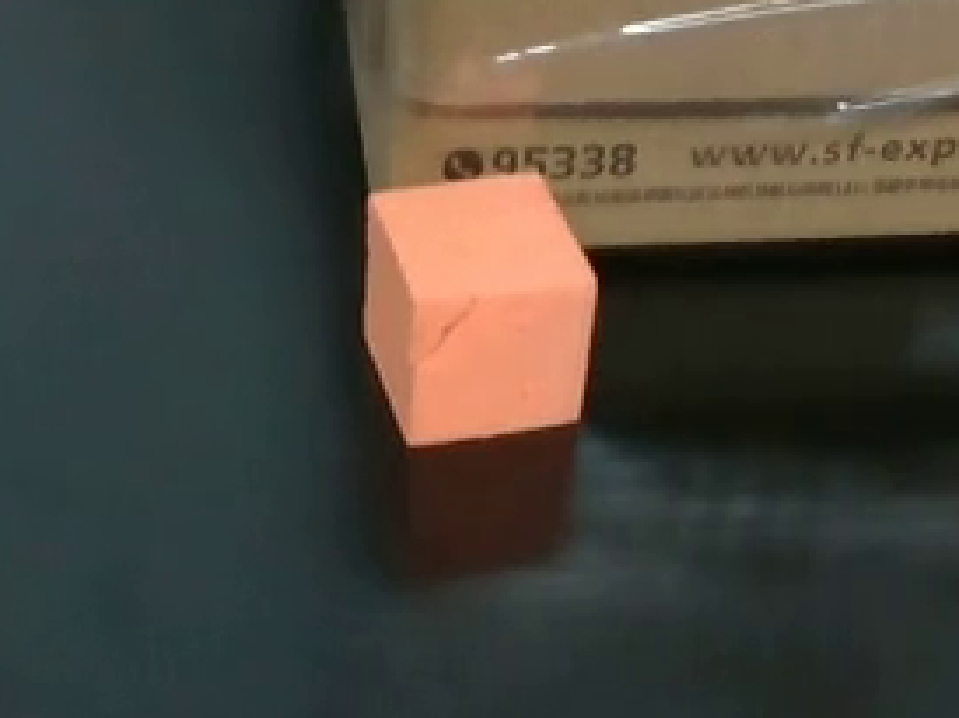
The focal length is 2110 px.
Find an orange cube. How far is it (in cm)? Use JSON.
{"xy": [481, 278], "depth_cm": 39.6}
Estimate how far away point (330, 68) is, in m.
0.517
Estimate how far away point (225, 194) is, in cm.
47.8
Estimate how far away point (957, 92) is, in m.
0.424
